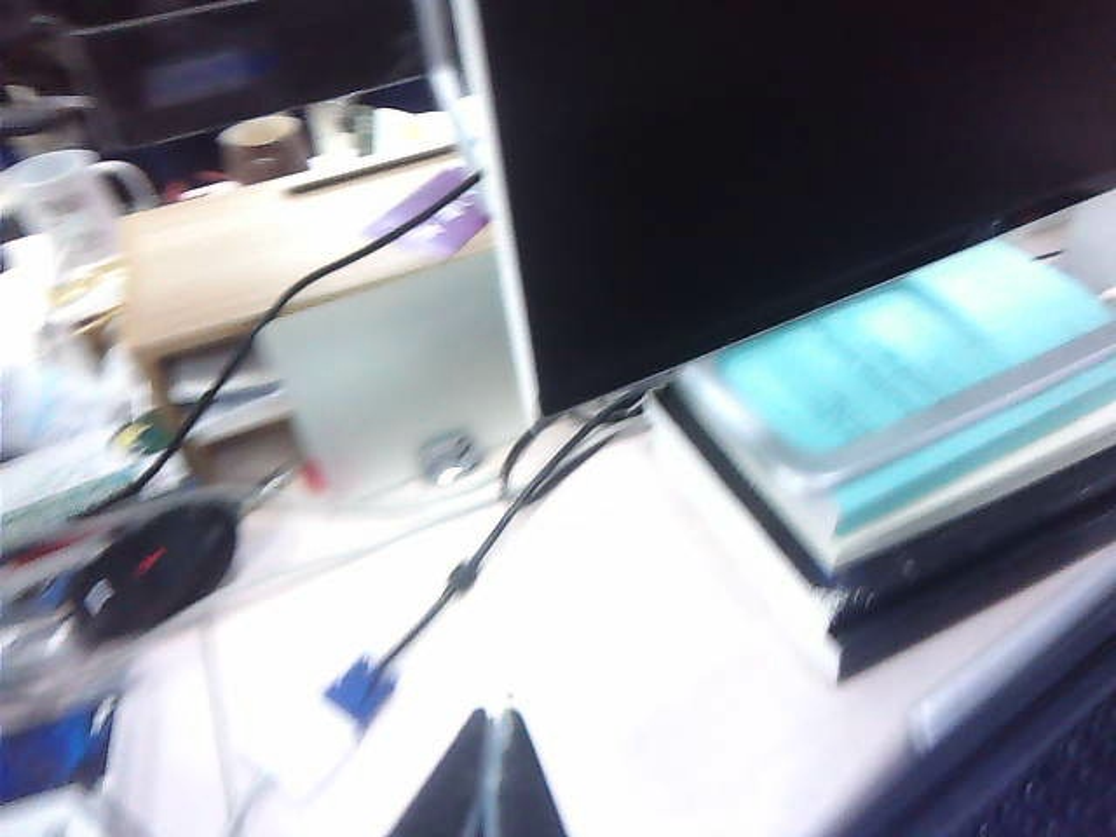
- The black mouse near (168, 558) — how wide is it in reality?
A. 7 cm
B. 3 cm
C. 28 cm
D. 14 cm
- A
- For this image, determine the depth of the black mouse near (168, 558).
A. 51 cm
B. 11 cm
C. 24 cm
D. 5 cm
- A
